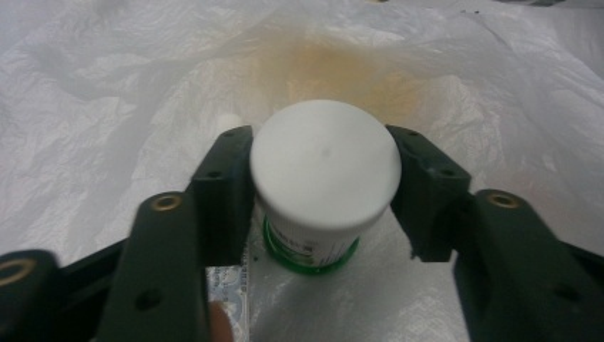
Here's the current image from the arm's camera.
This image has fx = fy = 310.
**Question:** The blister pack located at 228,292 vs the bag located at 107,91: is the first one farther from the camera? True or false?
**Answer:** false

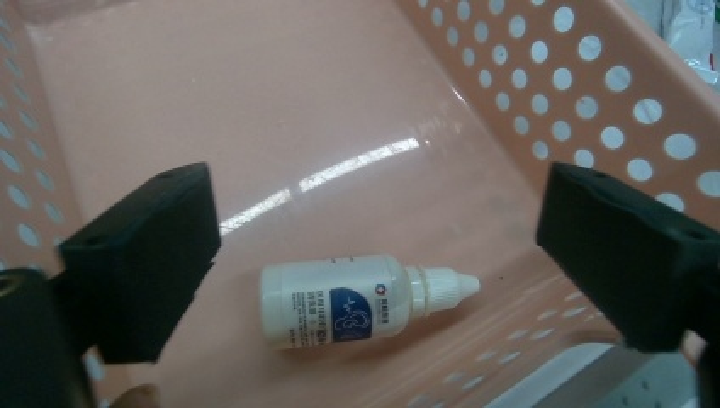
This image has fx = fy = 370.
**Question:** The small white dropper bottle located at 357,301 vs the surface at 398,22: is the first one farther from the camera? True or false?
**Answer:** false

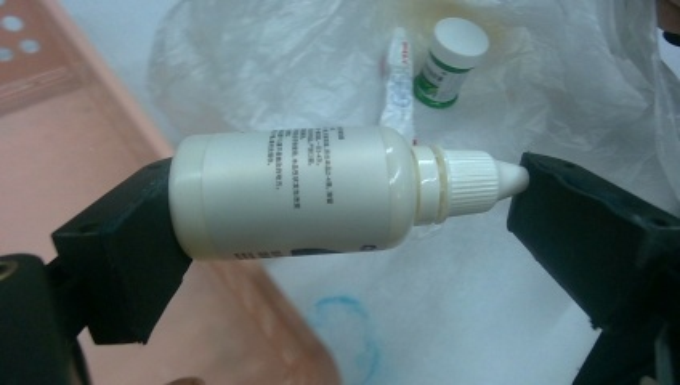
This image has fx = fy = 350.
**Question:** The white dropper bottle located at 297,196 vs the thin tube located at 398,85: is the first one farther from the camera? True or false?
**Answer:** false

